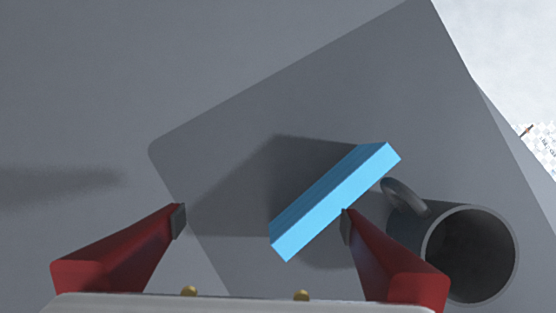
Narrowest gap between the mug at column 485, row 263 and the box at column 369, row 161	1.1 cm
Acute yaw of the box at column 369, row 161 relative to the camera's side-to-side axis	41 deg
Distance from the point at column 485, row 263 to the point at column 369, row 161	13.8 cm
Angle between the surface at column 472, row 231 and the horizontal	84 deg
